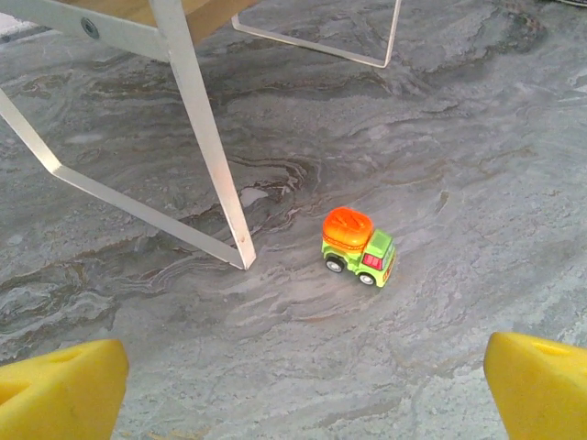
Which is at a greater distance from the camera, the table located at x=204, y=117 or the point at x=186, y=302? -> The point at x=186, y=302
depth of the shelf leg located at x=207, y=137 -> About 157 millimeters
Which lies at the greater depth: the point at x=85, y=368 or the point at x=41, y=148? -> The point at x=41, y=148
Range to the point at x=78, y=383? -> About 74 millimeters
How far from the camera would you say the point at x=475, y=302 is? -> About 229 millimeters
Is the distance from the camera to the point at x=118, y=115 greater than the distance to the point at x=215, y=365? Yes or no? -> Yes
